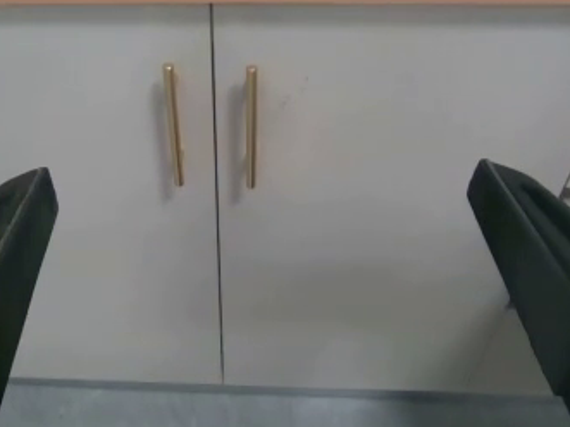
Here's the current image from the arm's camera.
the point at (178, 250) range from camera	0.72 meters.
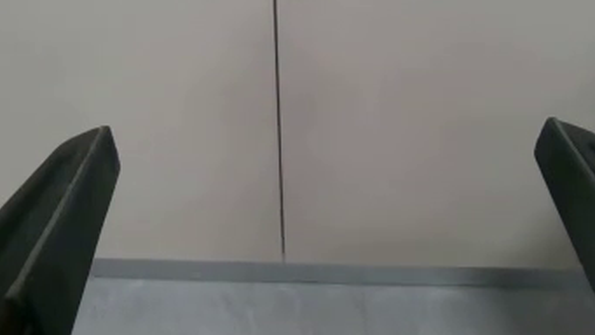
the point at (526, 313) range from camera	0.85 meters.
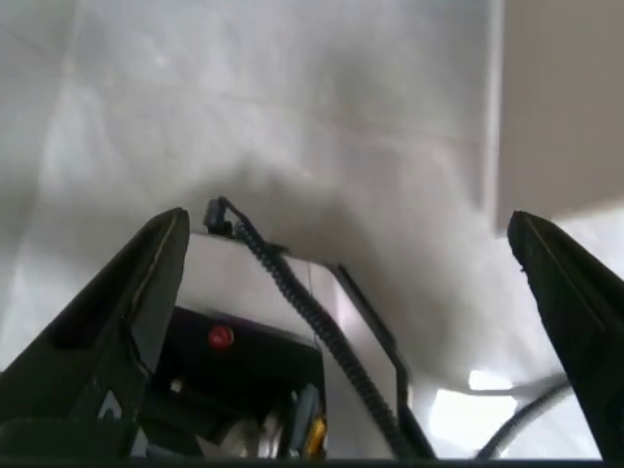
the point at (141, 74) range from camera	0.86 meters.
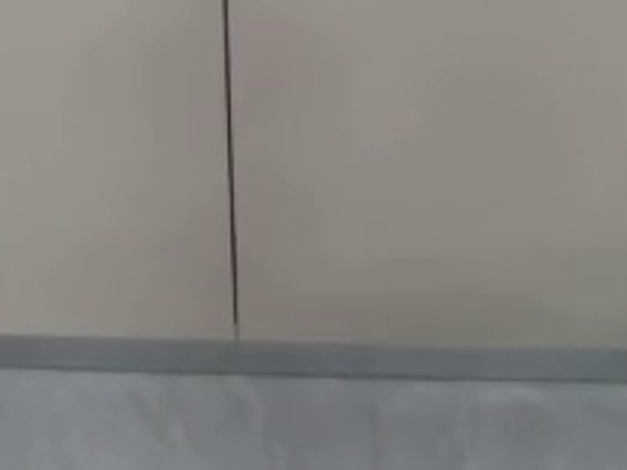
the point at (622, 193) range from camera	0.69 meters.
